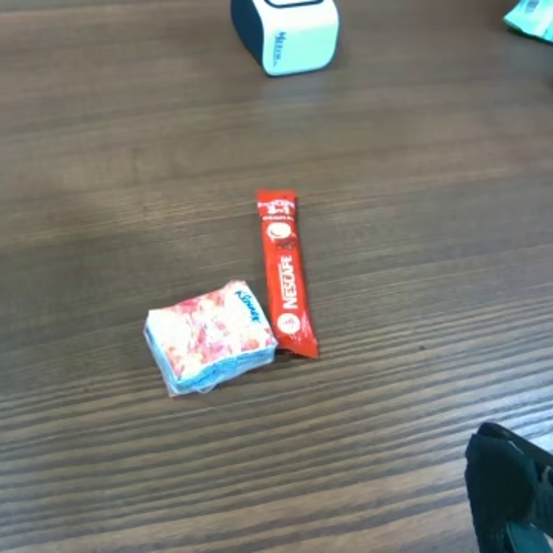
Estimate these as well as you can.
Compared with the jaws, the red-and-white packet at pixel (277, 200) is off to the right.
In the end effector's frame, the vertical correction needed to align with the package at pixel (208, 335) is 9 centimetres down.
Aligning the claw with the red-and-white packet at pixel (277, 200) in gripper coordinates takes 5 centimetres to the right and 5 centimetres down.
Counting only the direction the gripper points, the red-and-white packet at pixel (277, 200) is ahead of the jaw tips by 32 centimetres.
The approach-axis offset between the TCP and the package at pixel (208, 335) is 19 centimetres.
